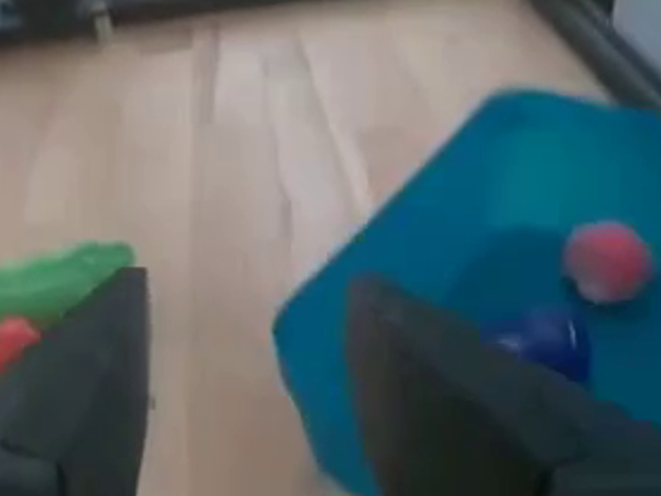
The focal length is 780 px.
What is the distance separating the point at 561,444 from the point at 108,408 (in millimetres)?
38

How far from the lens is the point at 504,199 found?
380 mm

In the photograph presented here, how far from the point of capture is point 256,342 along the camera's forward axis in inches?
13.29

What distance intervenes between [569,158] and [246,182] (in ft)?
0.529

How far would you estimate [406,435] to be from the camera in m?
0.091

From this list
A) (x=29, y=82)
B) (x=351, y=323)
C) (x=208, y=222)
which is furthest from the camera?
(x=29, y=82)

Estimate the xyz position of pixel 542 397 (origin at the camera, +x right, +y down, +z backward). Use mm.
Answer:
(19, 13, -76)

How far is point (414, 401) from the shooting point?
0.088 meters

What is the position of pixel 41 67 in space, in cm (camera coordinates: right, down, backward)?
(-21.6, -13.5, -54.9)

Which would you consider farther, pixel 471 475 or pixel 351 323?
pixel 351 323

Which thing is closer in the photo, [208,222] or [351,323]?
[351,323]

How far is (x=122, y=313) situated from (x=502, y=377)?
4.0 cm

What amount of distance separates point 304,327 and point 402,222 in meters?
0.066

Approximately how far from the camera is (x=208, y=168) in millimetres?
438

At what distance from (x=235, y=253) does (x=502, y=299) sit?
0.123 metres

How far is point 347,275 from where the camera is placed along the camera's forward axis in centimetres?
28.1

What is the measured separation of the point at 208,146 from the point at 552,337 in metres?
0.238

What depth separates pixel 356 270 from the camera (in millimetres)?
287

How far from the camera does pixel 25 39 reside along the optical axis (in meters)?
0.578

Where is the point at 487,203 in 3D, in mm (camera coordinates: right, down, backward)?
(69, -21, -376)

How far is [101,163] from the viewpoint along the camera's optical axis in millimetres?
445

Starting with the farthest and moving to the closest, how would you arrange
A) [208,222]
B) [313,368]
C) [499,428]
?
1. [208,222]
2. [313,368]
3. [499,428]

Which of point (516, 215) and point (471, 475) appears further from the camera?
point (516, 215)
